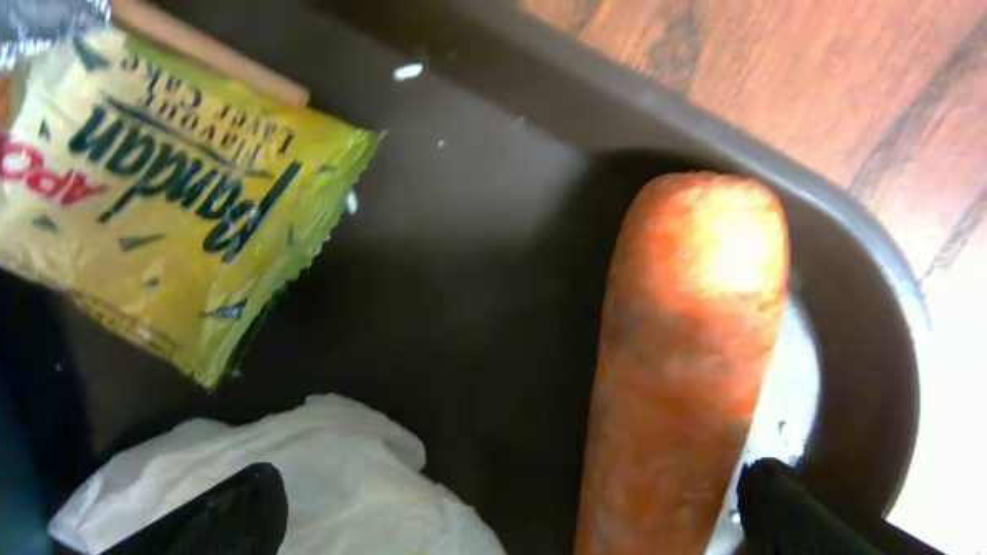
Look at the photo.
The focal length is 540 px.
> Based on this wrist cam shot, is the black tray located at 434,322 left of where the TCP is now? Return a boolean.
True
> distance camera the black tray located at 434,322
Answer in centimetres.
11.5 cm
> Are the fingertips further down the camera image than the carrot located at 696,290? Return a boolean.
True
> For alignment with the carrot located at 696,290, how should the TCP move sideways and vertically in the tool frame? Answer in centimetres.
Right by 2.9 cm, up by 3.7 cm
